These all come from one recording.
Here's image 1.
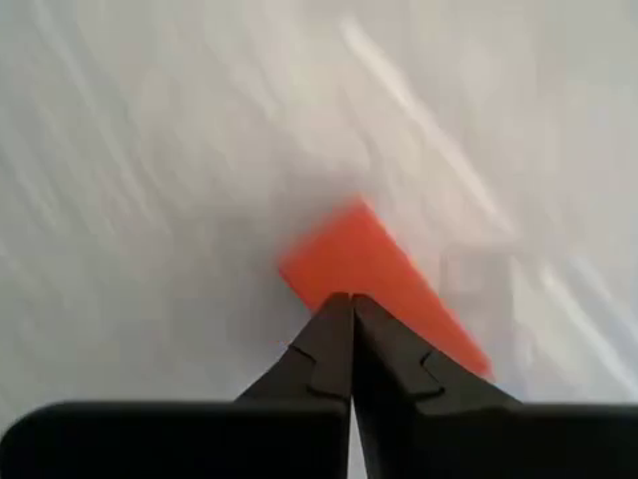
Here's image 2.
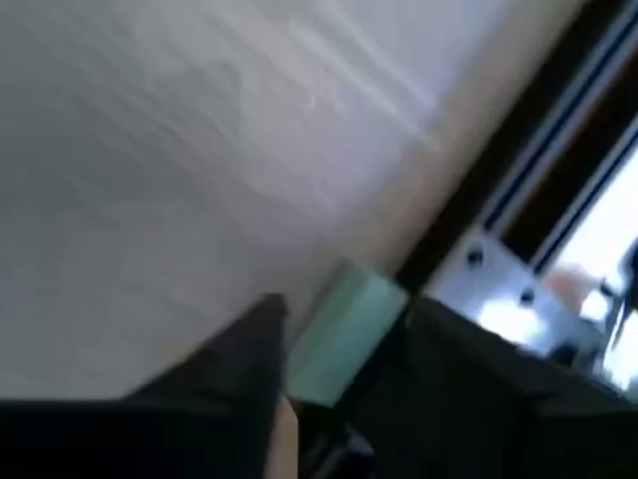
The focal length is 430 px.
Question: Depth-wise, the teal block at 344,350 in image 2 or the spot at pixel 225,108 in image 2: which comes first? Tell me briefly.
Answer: Closer: the spot at pixel 225,108 in image 2

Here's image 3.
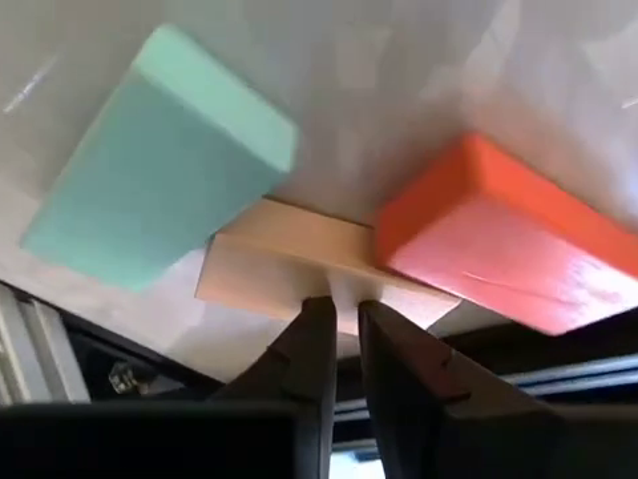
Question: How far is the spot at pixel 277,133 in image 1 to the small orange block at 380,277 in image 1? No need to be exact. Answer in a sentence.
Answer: I'd say 5 cm.

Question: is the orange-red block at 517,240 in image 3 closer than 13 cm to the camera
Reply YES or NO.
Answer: YES

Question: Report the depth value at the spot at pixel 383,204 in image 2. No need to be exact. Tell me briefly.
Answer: Approximately 19 cm.

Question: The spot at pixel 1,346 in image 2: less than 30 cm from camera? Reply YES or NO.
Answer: YES

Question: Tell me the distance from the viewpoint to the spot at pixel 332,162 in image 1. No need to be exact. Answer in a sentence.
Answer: The depth is 13 cm.

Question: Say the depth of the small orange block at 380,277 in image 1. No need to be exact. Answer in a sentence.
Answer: I'd say 12 cm.

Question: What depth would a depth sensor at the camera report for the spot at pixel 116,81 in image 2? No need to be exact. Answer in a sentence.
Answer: It's roughly 13 cm from the lens.

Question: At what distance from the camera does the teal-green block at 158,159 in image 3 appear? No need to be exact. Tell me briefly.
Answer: 7 cm or so.

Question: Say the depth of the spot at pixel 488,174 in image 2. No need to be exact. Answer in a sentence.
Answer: Its depth is about 20 cm.

